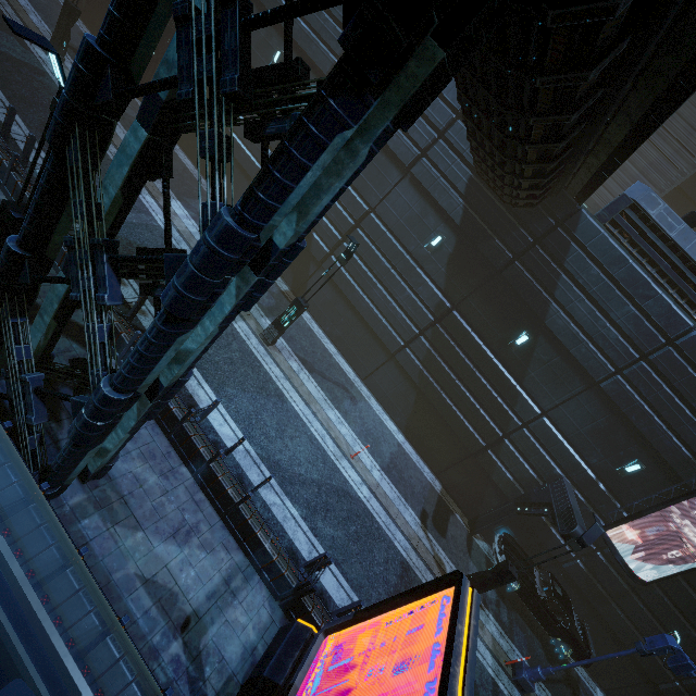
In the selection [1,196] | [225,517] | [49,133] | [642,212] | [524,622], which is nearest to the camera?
[49,133]

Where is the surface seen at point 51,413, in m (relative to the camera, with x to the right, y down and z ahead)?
(-6.25, 1.39, 7.34)

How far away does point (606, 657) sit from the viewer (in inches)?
436

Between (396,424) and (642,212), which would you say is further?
(396,424)

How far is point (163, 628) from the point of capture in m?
6.46

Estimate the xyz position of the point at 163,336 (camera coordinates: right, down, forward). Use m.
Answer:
(-2.23, -0.14, 4.21)

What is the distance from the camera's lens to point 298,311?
13.3 metres

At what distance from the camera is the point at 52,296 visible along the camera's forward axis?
20.5 feet

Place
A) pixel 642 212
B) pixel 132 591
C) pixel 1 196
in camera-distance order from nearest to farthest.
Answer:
pixel 132 591 < pixel 1 196 < pixel 642 212

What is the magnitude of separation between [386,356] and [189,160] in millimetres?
16153

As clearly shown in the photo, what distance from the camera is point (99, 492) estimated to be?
7.08 meters

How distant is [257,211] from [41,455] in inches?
244

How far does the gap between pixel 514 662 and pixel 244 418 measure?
12.9 meters

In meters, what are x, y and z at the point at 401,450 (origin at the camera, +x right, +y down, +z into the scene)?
(2.59, 4.94, 16.73)

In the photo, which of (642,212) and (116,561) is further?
(642,212)

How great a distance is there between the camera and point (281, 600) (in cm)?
827

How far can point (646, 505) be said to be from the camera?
46.3 ft

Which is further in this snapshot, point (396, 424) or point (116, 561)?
point (396, 424)

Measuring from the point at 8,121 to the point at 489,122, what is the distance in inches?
550

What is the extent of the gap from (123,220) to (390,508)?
12.5 metres

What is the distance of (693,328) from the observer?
500 inches

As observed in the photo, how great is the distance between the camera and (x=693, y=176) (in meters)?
22.0

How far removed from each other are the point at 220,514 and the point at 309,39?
20.1 metres
